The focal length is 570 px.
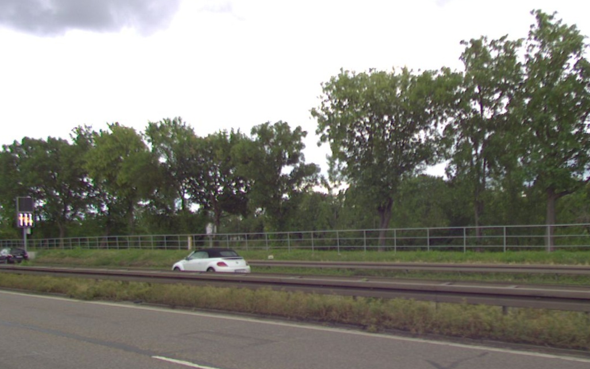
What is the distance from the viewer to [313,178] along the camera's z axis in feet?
138

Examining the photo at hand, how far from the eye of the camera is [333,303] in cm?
1065

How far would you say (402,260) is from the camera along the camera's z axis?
27.2 metres

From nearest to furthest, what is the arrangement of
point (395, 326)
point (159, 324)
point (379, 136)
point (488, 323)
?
point (488, 323)
point (395, 326)
point (159, 324)
point (379, 136)

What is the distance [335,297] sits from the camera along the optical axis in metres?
10.8

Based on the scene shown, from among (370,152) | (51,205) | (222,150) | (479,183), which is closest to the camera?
(479,183)

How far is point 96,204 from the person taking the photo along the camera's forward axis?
67.0 metres

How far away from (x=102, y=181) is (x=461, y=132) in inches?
1621

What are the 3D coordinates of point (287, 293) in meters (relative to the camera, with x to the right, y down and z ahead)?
(-0.15, 2.24, 11.99)

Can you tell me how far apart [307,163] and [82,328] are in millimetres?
33156

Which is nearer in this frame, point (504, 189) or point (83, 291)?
point (83, 291)

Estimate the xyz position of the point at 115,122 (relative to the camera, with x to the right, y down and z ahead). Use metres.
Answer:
(-20.73, -6.84, 69.07)

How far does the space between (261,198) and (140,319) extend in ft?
95.4

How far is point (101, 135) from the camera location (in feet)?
198

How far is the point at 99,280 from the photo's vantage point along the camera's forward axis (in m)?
19.4

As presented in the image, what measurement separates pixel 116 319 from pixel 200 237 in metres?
38.9

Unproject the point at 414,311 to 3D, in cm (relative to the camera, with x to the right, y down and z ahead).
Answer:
(205, 212, 962)

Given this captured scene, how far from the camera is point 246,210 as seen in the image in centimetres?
5280

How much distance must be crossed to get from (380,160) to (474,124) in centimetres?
741

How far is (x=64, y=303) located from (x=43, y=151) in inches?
2285

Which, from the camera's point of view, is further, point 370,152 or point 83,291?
point 370,152

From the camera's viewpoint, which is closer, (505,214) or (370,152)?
(505,214)

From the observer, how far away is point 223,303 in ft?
43.6
